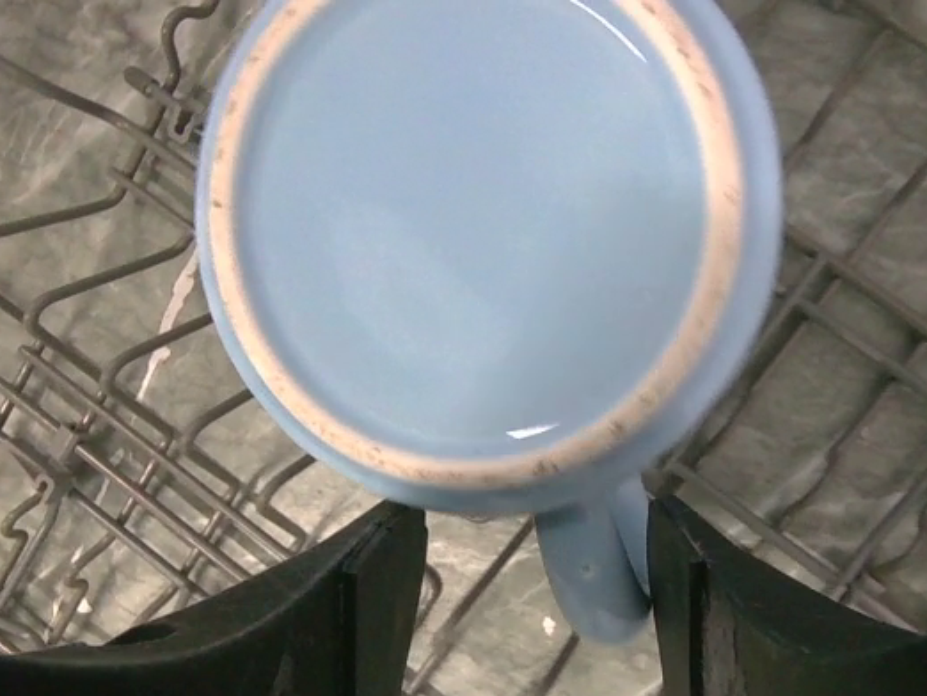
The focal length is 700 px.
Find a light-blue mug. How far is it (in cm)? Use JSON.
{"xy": [491, 217], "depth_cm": 11.4}
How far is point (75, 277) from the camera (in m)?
0.24
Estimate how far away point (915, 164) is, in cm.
18.5
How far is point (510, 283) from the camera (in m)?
0.12
